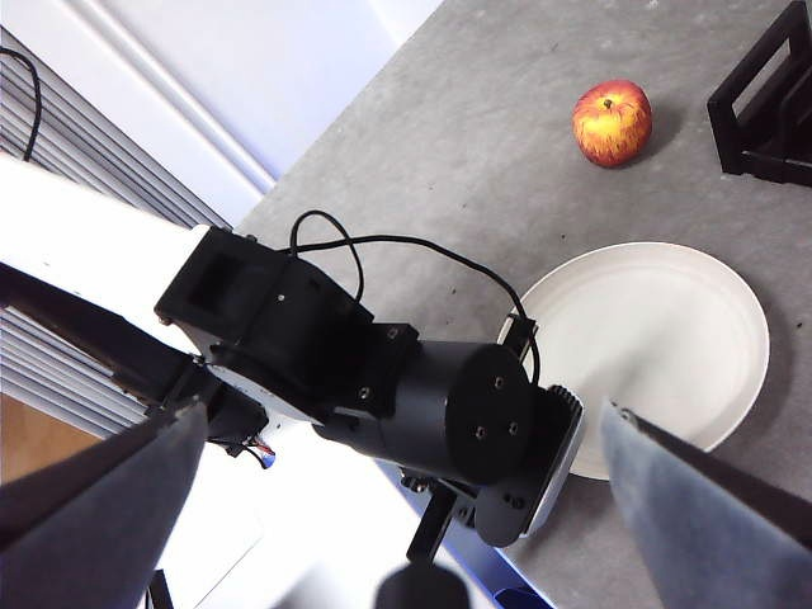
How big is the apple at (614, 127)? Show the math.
True span ≈ 7.8 cm
Edge pixels: (597, 84), (629, 162)
Apparent span = sqrt((629 - 597)^2 + (162 - 84)^2) = 84 px
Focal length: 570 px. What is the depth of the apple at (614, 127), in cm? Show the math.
Depth = focal length * true span / apparent span = 570 * 7.8 / 84 = 52.9 cm
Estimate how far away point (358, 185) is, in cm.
80.4
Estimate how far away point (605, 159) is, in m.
0.542
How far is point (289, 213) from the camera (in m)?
0.867
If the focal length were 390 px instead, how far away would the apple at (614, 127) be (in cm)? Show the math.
Depth = focal length * true span / apparent span = 390 * 7.8 / 84 = 36.2 cm
